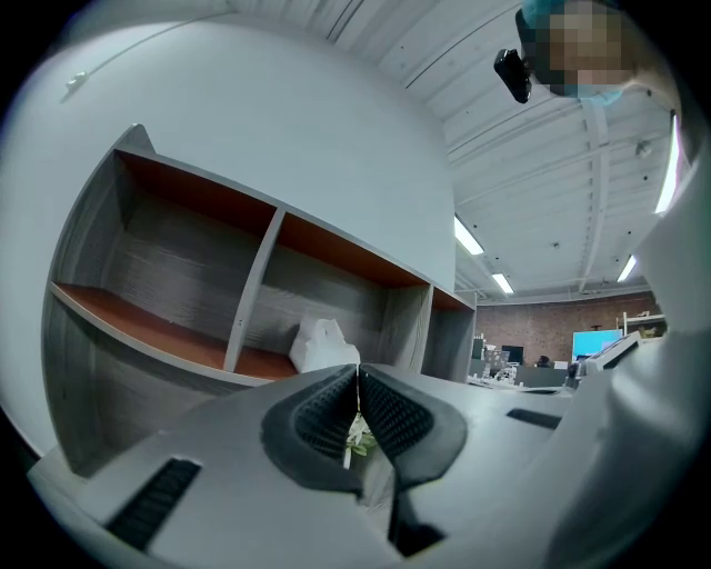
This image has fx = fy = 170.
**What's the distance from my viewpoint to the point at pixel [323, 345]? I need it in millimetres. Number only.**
224

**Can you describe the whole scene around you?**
My dark gripper jaws are in front of a grey wood-look shelf unit with reddish-brown surfaces, and a white object sits in one of its compartments. A plain white wall rises behind the shelf, and a person wearing something blue on their head is at the upper right. Farther back is a work area with a brick wall, a bright blue screen and lit ceiling lights.

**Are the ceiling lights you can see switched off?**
No, they're lit.

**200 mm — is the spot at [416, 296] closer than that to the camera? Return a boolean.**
false

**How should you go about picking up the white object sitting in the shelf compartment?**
Open the jaws, approach slowly from the front, and grip it gently without bumping the shelf dividers.

